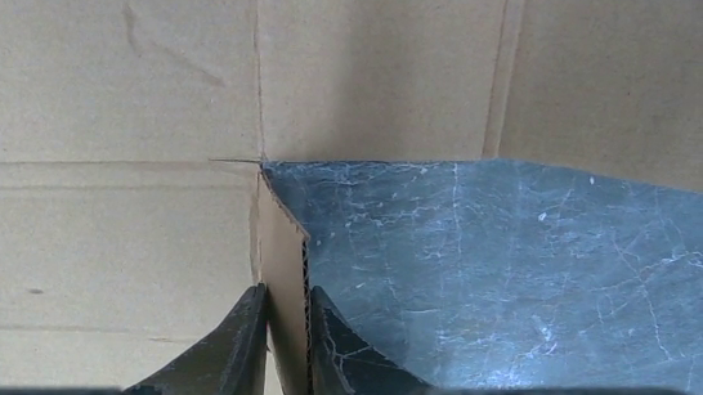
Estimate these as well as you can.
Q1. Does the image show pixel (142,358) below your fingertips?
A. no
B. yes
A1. B.

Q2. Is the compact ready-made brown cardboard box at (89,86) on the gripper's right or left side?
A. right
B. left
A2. B.

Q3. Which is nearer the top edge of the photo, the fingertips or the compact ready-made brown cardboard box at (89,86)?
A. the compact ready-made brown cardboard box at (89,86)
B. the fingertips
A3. A.

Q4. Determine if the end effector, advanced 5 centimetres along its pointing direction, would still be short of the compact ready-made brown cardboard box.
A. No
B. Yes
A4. A.

